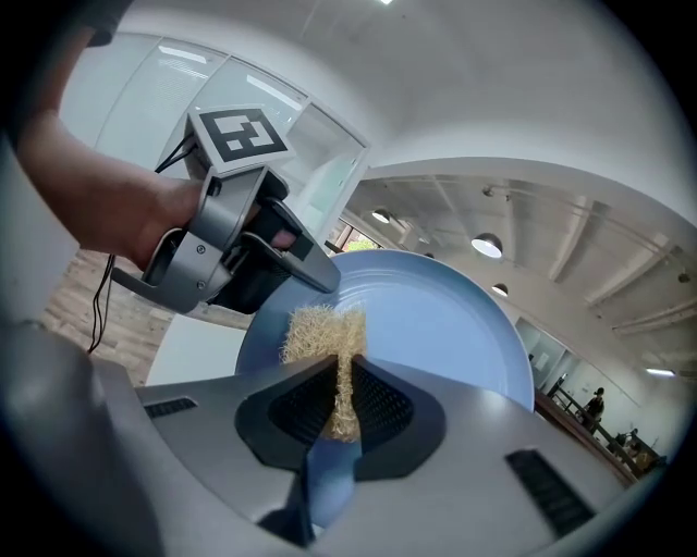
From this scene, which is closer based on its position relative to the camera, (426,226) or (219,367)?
(219,367)

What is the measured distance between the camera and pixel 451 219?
15.035 feet

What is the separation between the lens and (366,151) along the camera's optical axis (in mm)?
1887

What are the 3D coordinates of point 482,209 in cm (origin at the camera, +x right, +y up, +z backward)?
(333.4, 165.3, -323.9)

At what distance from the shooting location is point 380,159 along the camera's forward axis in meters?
1.942

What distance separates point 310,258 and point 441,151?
179.1cm

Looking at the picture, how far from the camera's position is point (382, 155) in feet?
6.379

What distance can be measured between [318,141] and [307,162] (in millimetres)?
308

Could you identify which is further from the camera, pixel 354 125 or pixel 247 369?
pixel 354 125

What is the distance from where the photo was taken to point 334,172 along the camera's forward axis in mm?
2054

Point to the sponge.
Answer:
(321, 332)

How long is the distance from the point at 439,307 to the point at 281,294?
18.1cm

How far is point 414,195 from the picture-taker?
460.4 centimetres

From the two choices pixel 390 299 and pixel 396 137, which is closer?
pixel 390 299

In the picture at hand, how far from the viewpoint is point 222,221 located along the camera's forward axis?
0.260ft

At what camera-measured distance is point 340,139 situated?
5.929ft

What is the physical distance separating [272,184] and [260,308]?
105mm

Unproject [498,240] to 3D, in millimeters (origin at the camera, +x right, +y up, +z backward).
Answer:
(2247, 526, -1934)
